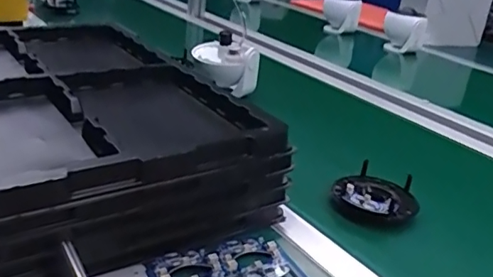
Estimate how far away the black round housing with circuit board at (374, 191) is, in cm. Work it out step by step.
Opposite edges: (334, 181), (418, 210)
True span: about 10.7 cm
Span in pixels = sqrt((418 - 334)^2 + (210 - 181)^2) = 89 px
Focal length: about 520 px
Depth = focal length * true span / span in pixels = 520 * 10.7 / 89 = 62.5 cm
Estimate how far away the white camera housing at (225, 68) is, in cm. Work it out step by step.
Opposite edges: (192, 47), (255, 89)
True span: about 13.2 cm
Span in pixels = sqrt((255 - 192)^2 + (89 - 47)^2) = 76 px
Depth = focal length * true span / span in pixels = 520 * 13.2 / 76 = 90.3 cm
